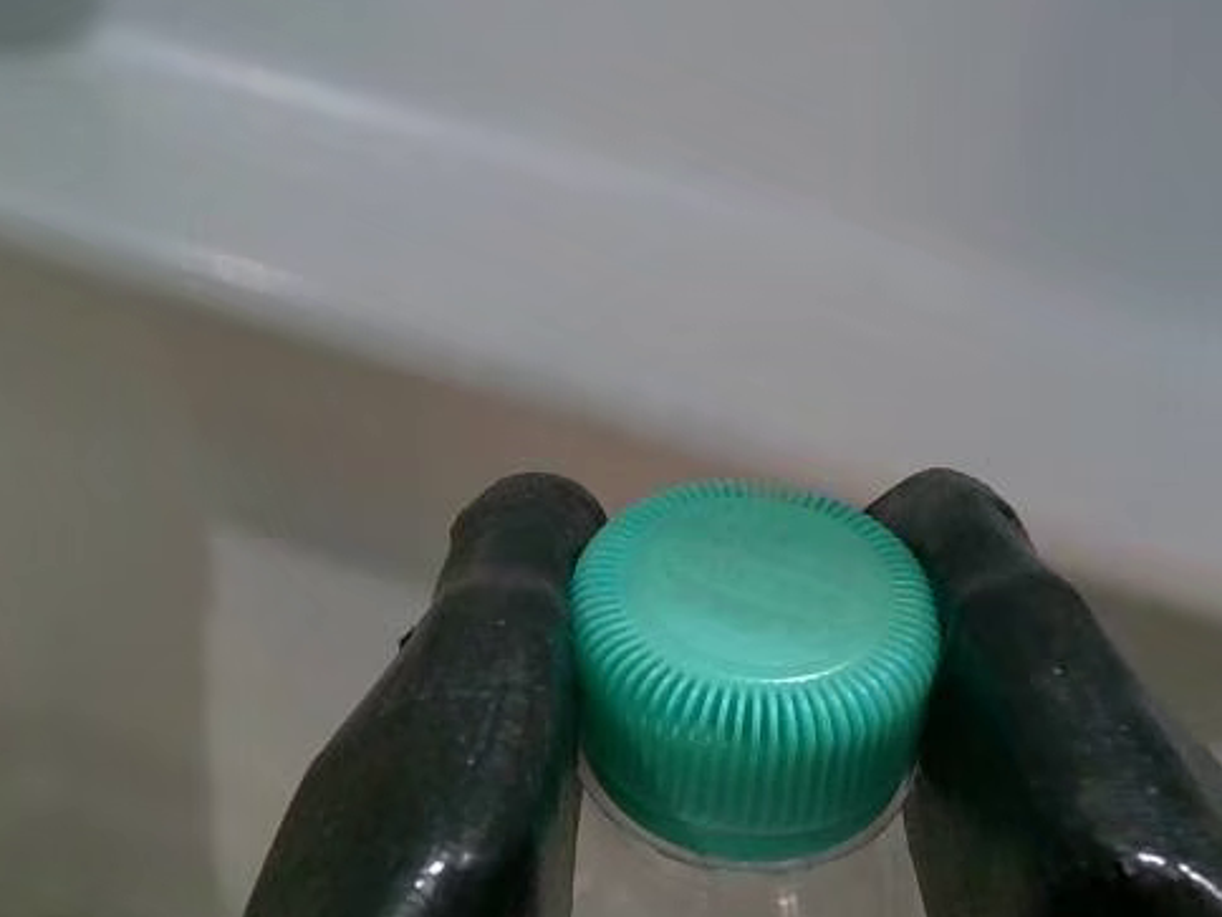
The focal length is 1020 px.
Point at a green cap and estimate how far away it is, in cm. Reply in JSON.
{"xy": [753, 617], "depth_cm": 7.7}
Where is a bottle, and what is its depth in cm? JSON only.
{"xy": [753, 852], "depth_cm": 7.7}
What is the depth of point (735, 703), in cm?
7.1
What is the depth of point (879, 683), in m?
0.074
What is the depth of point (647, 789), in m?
0.076
